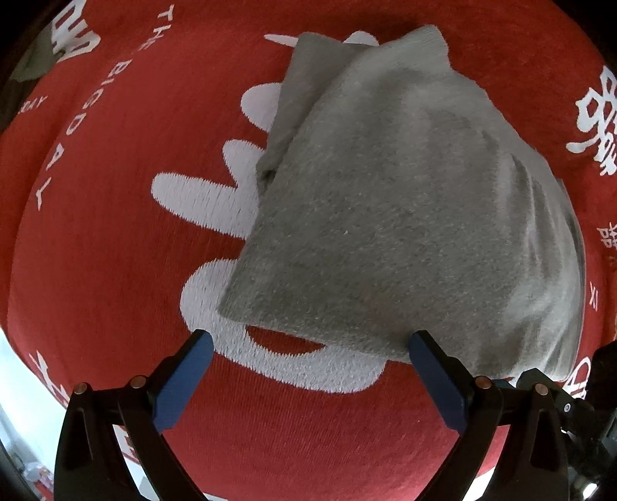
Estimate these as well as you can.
Prompt: depth of the grey fleecy garment @ (405, 216)
[centimetres] A rough figure will do. Write numbers in words.
Response: twelve centimetres

Prompt: What distance separates the grey fleecy garment @ (405, 216) from the surface at (236, 387) (centimetres)? A rough figure will do. Write numbers in words.
Response: thirteen centimetres

Prompt: Let me know the depth of the surface at (270, 404). [centimetres] A rough figure will do. Write numbers in words.
Response: eleven centimetres

Prompt: The surface at (474, 241) closer than 20 centimetres to the lens?
Response: yes

Prompt: I want to know how far the surface at (193, 257) is from the camera. [centimetres] A rough figure will do. Write numbers in words.
Response: eleven centimetres

Prompt: What distance is the surface at (106, 295) from the camera at (centimetres)? A rough figure will do. Write numbers in words.
Response: ten centimetres

